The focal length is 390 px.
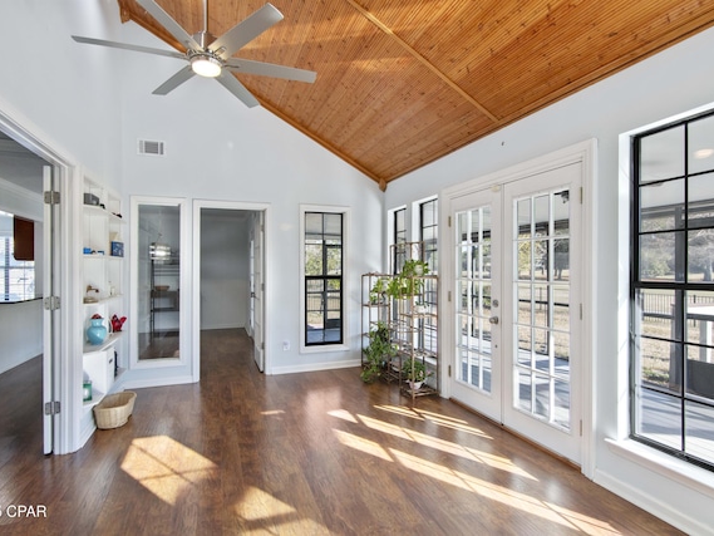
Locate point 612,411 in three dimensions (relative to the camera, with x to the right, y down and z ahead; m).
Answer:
(1.72, 0.96, 2.62)

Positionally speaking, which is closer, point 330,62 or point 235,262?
point 330,62

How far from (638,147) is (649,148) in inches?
2.7

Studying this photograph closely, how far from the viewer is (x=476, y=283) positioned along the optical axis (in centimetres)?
399

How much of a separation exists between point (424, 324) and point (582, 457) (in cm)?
245

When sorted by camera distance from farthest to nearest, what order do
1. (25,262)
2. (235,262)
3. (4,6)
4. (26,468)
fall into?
(235,262)
(25,262)
(26,468)
(4,6)

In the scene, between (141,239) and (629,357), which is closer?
(629,357)

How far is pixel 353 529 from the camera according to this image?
2223 millimetres

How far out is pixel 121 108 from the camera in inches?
188

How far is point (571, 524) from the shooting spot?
2.27 metres

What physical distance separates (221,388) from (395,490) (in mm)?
2923

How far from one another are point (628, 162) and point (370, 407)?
317 centimetres

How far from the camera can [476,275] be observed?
3.99 metres

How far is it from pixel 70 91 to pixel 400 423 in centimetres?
406

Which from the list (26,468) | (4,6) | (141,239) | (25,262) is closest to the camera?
(4,6)

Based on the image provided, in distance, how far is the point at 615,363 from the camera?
2601 millimetres

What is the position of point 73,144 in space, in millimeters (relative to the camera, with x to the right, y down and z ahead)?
(-2347, -1017, 3234)

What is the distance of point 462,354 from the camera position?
4.25 metres

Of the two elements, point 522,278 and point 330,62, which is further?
point 330,62

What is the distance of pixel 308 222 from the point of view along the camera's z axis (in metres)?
5.76

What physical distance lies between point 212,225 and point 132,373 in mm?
5043

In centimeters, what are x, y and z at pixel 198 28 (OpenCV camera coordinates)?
(-189, -286, 466)

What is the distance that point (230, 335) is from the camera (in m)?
8.35
